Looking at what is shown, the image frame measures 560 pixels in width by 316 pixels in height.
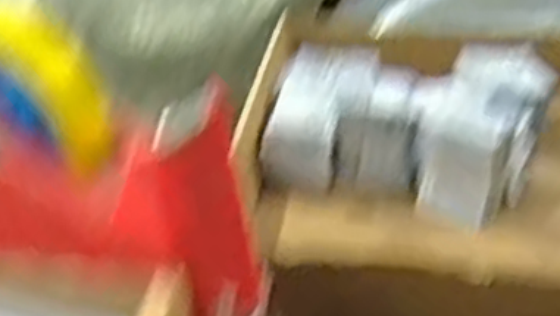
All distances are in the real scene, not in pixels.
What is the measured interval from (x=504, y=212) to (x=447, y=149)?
0.071 meters

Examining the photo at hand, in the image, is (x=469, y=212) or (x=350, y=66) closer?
(x=469, y=212)

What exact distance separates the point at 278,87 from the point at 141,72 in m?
0.460

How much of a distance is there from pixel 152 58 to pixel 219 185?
0.885 meters

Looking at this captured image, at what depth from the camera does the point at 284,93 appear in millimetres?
790

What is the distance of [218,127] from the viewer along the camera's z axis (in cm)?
35.1

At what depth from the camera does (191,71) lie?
1199 millimetres

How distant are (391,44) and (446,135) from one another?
0.183m

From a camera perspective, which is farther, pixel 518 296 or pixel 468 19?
pixel 468 19

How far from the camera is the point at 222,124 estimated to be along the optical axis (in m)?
0.353

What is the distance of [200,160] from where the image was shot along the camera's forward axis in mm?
350

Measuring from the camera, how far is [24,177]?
0.372 metres

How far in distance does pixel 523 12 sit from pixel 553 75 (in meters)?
0.321

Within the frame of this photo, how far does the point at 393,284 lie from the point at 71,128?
0.292 metres

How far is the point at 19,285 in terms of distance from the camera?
361mm

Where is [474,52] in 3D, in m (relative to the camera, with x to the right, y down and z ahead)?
(0.173, -0.095, 0.840)

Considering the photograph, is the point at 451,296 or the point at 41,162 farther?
the point at 451,296

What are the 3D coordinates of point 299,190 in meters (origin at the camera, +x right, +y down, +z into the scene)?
(0.015, 0.026, 0.734)

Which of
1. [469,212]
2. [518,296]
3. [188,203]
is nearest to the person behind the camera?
[188,203]

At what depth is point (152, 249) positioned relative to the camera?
0.352m

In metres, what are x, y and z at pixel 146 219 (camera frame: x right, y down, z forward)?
(-0.051, 0.024, 0.350)

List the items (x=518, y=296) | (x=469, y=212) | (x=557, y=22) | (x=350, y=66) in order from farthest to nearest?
(x=557, y=22) > (x=350, y=66) > (x=469, y=212) > (x=518, y=296)

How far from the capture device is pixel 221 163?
356mm
